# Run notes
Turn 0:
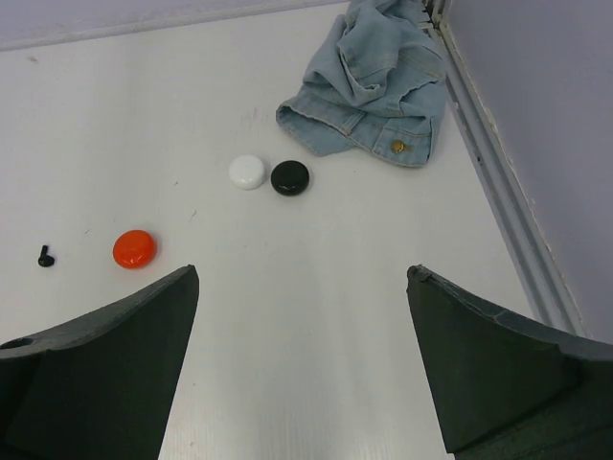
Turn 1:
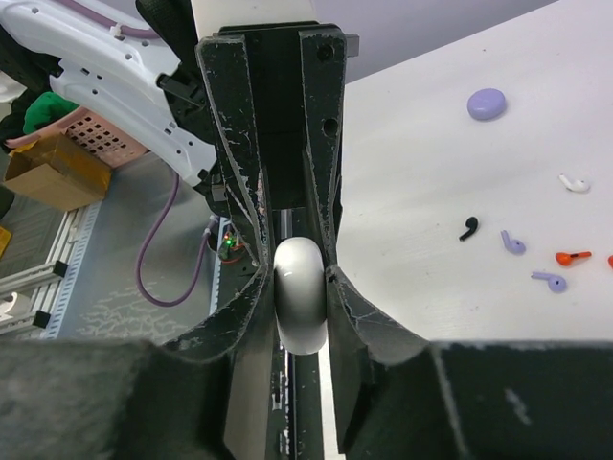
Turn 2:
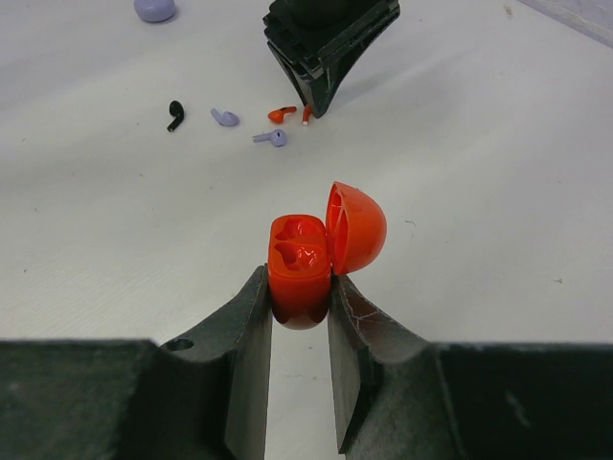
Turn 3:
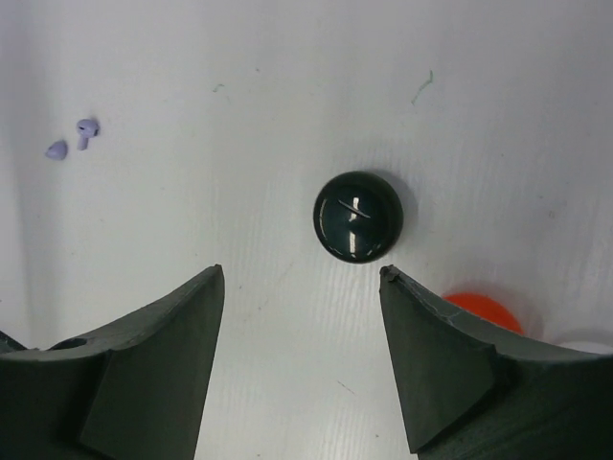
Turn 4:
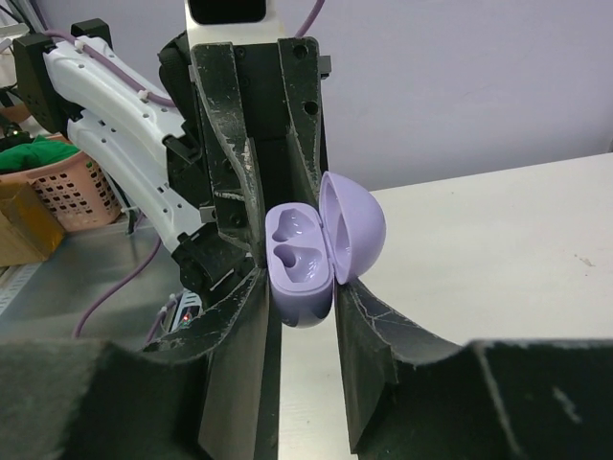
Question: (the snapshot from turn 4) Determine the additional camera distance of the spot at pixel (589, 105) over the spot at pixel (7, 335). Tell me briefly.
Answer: About 0.099 m further away.

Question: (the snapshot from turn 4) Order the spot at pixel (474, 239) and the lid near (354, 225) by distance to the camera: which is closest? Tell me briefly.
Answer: The lid near (354, 225) is in front.

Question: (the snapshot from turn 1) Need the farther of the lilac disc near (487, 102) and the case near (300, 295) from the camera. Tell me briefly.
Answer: The lilac disc is deeper.

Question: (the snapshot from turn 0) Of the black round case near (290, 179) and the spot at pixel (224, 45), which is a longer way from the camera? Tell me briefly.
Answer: My answer is the spot at pixel (224, 45).

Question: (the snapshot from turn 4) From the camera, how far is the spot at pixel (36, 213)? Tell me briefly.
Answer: It's roughly 0.735 m from the lens.

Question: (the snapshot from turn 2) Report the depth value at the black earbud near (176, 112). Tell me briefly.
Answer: 0.374 m or so.

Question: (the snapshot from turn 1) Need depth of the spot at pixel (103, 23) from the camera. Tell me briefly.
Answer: Close to 0.330 m.

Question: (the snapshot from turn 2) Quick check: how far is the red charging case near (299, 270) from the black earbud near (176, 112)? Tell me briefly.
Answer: Around 0.312 m, point to point.

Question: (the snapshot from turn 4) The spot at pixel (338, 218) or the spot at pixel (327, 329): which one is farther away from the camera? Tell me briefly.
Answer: The spot at pixel (327, 329) is the more distant one.

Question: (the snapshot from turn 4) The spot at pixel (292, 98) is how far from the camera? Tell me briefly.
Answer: 0.185 m or so.

